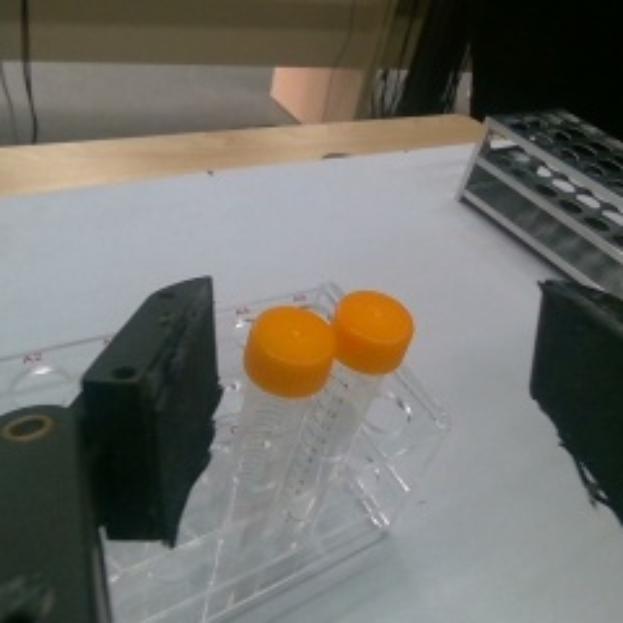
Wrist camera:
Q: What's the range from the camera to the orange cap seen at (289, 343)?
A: 12.9 cm
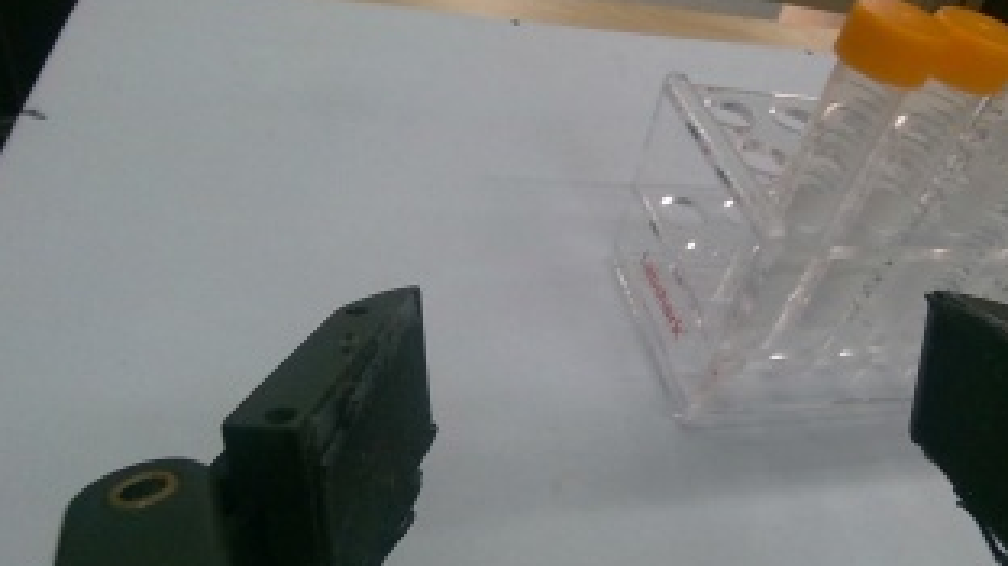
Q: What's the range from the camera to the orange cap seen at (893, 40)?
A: 14.0 cm
